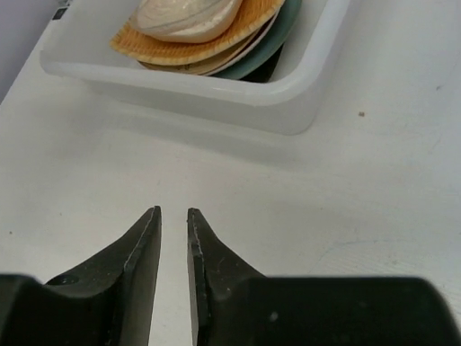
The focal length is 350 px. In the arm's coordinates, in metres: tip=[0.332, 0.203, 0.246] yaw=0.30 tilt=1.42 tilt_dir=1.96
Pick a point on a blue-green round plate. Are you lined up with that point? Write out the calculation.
Blue-green round plate: at (287, 19)
Where the gripper would land if it went straight down: (295, 302)
Error right in the image: about 0.045 m (as if seen from straight overhead; perspective puts the point's pixel left of the landing spot)
Error up in the image: about 0.308 m
Image right, in the arm's axes = (cos(yaw), sin(yaw)) = (cos(0.30), sin(0.30)) = (0.955, 0.296)
Image up, in the arm's axes = (-sin(yaw), cos(yaw)) = (-0.296, 0.955)
Move = error right * image right + error up * image up = 0.045 * (0.955, 0.296) + 0.308 * (-0.296, 0.955) = (-0.048, 0.307) m
Goal = tip + move = (0.332, 0.203) + (-0.048, 0.307) = (0.284, 0.510) m
Length of the move = sqrt((-0.048)^2 + 0.307^2) = 0.311 m
Lined up (within 0.02 m)? 0.311 >= 0.02, so no
